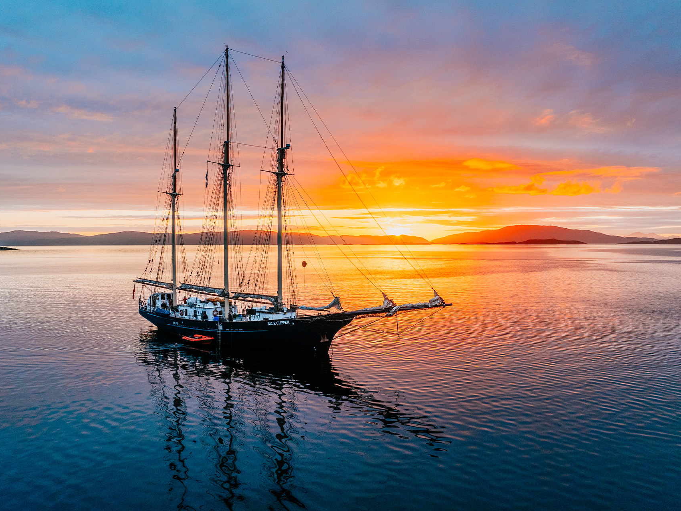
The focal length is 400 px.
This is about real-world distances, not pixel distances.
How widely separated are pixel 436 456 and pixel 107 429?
70.0 ft

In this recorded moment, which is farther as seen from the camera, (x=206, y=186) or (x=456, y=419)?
(x=206, y=186)

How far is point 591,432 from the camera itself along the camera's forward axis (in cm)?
2659

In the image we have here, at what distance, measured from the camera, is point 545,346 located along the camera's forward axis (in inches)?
1953

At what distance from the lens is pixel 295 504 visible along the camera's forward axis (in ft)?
62.4

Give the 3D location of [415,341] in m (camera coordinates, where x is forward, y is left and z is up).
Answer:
(52.82, -9.75, -11.23)

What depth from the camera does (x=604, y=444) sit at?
24908 millimetres

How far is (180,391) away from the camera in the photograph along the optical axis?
112 feet

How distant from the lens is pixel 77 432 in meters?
25.4

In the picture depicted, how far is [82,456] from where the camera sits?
22441 millimetres

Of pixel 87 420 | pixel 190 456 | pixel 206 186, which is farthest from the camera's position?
pixel 206 186

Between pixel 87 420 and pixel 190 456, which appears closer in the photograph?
pixel 190 456

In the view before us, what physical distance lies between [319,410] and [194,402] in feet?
33.5

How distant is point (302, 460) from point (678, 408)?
28059 mm

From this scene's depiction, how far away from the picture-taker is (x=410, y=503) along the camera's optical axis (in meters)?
19.2

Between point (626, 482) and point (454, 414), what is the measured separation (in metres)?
10.3

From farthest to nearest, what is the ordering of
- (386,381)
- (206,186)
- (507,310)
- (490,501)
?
(507,310) > (206,186) > (386,381) > (490,501)

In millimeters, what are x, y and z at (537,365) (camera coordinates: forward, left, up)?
(41824, -20075, -11233)

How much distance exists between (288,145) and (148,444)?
110 ft

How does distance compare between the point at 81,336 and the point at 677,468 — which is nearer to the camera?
the point at 677,468

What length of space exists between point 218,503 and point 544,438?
778 inches

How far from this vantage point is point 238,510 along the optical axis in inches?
725

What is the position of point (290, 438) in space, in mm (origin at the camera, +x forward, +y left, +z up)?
(25581, 3270, -11784)
